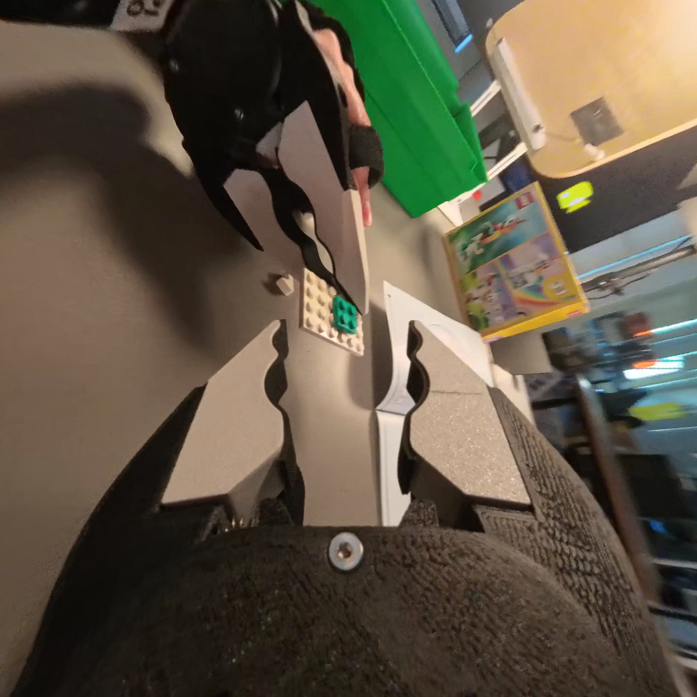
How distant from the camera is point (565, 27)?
0.450m

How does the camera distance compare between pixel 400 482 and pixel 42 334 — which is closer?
pixel 42 334

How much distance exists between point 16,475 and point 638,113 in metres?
0.672

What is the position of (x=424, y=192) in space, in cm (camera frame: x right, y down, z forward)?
(9.9, -20.4, 38.3)

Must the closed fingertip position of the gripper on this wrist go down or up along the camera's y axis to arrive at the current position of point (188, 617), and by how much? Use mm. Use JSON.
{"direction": "down", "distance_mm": 53}

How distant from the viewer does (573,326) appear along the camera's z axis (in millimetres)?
4942

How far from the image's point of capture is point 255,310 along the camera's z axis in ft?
0.601

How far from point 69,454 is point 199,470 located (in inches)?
3.05

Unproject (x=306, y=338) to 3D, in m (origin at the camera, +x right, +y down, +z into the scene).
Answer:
(-0.029, -0.007, 0.207)

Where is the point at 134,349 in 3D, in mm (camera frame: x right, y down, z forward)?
(-96, 0, 131)

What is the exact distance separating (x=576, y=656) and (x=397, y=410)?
210 millimetres

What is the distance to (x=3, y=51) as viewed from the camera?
12.9 centimetres

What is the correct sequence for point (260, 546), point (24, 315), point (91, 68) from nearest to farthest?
point (260, 546) < point (24, 315) < point (91, 68)

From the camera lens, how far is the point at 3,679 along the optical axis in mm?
83

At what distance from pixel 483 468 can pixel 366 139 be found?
16.2cm

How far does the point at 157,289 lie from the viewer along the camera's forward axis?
0.477ft

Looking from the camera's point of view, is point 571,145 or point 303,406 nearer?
point 303,406

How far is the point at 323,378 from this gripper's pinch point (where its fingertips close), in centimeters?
6.6

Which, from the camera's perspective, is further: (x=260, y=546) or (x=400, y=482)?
(x=400, y=482)

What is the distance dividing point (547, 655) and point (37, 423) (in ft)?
0.496

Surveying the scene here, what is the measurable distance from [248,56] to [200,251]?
0.303ft

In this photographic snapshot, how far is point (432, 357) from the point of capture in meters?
0.105

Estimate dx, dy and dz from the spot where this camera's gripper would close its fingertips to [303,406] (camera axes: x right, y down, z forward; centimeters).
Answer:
(-2.9, 5.1, 3.4)

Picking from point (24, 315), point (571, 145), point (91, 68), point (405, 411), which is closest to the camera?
point (24, 315)

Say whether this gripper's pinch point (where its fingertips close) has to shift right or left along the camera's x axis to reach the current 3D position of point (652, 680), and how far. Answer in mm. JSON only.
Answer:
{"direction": "right", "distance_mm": 42}

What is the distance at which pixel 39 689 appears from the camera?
0.131 feet

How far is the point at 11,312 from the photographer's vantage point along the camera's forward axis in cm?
10.7
